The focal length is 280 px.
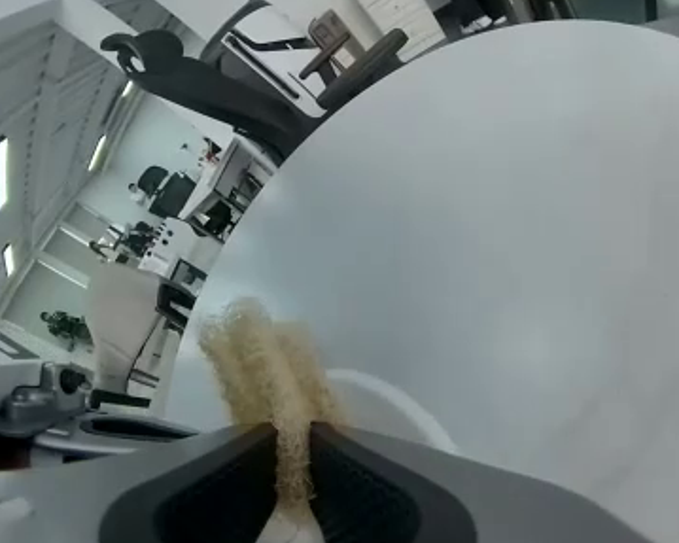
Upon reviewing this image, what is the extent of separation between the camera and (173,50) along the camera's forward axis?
25.75 inches

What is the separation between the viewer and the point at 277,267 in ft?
0.79

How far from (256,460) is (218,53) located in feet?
6.01

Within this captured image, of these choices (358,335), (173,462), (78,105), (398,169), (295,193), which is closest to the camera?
(173,462)

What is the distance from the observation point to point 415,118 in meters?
0.22

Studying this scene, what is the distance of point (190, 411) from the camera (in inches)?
8.39

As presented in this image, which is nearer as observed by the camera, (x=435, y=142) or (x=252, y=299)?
(x=435, y=142)

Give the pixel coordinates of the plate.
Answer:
(409, 413)

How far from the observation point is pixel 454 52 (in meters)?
0.23

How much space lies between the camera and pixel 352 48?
2011 millimetres

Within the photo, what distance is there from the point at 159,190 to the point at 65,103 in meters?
2.27

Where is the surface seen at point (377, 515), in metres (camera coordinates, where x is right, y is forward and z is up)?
(0.013, 0.067, -0.069)

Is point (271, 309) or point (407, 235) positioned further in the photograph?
point (271, 309)

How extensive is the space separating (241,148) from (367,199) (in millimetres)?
2299

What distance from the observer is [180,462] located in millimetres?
64

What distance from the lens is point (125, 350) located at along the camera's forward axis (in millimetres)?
766

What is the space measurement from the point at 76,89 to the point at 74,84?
0.16 metres

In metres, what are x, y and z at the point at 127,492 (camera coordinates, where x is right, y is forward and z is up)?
(-0.048, 0.045, -0.052)
